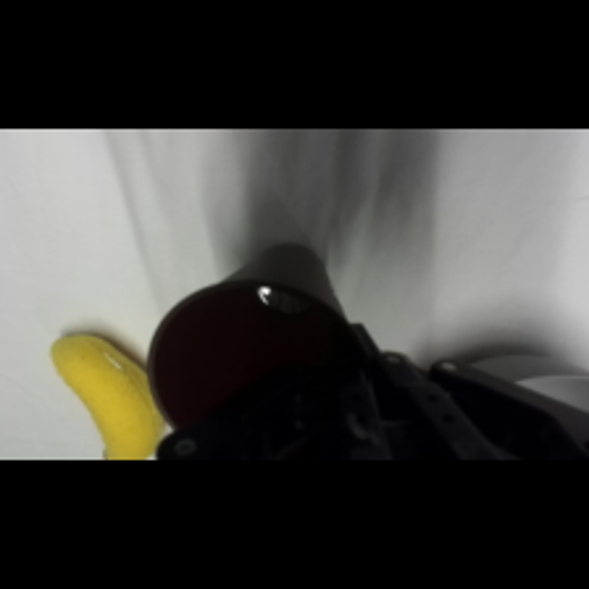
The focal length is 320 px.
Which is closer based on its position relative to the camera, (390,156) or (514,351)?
(390,156)

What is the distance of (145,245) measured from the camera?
0.817 feet

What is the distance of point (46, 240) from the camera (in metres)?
0.251

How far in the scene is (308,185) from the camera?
0.228 meters

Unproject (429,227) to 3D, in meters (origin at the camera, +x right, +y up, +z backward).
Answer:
(0.099, 0.053, -0.236)

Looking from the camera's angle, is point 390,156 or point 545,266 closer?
point 390,156

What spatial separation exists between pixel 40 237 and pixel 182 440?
0.833 ft

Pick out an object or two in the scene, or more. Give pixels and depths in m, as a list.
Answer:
- banana [111, 395]: 0.252 m

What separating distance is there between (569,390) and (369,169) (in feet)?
0.786

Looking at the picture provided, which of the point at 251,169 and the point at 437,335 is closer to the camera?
the point at 251,169

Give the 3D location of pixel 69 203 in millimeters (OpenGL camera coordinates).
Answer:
(-171, 72, -240)

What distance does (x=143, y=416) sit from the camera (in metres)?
0.262

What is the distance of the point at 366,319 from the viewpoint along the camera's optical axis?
0.865 ft

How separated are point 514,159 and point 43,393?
0.443 m

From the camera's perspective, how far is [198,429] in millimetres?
88

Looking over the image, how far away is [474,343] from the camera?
26.7 centimetres

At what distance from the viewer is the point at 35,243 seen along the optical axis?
0.253 meters

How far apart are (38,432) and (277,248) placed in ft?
1.048
